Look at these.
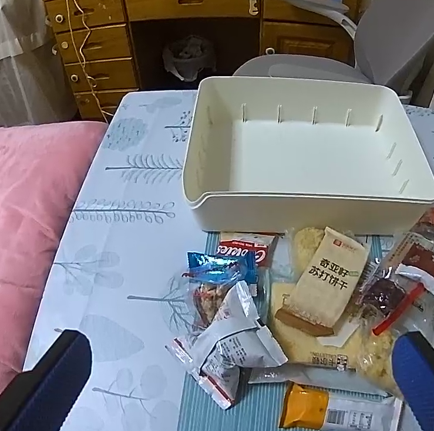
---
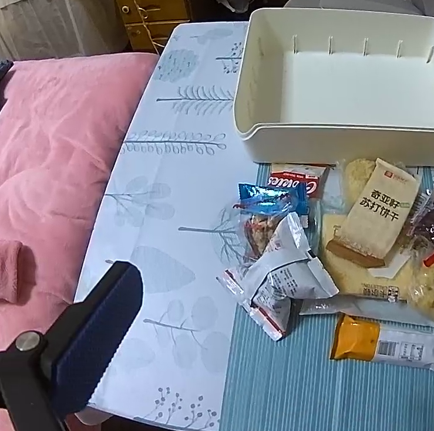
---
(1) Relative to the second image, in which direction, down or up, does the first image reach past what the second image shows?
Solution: up
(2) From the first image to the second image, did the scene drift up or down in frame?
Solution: up
